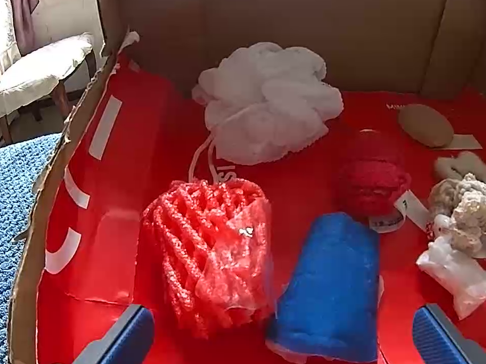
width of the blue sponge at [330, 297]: 4.6 centimeters
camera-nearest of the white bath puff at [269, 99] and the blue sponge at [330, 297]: The blue sponge
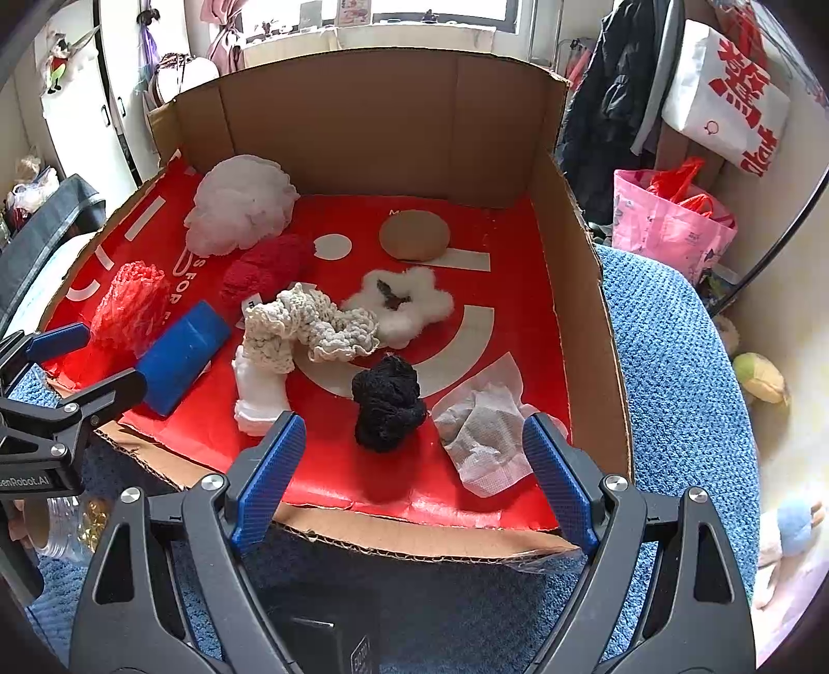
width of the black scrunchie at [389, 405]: 2.9 centimeters
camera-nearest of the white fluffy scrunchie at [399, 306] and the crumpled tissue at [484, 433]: The crumpled tissue
